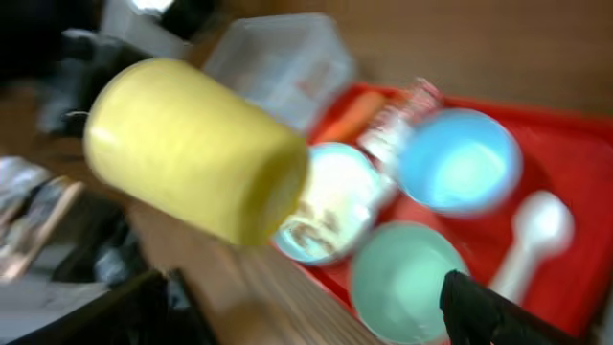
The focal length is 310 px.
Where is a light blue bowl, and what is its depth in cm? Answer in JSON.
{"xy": [461, 157], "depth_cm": 37.4}
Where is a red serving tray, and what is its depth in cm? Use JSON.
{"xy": [565, 140], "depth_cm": 31.9}
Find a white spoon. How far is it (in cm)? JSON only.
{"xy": [543, 225], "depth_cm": 29.1}
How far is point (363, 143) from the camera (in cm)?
46.9
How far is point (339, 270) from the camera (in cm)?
40.7
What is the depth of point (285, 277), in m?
0.46
